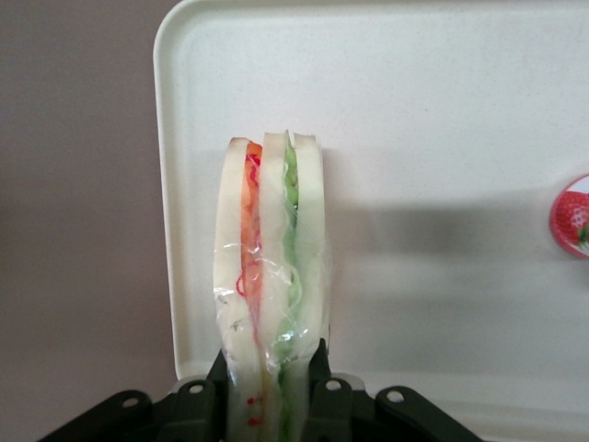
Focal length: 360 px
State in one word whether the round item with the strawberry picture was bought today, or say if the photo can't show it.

Unknown

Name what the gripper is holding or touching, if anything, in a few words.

a wrapped sandwich

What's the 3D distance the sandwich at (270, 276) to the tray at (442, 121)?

About 5.3 inches.

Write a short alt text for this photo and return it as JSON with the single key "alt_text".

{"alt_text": "A black gripper at a wrapped sandwich above a white tray, with a round strawberry-patterned item at the right edge"}

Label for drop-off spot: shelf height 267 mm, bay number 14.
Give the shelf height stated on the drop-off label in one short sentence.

The shelf height is 267 mm.

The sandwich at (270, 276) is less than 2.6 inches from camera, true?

No.

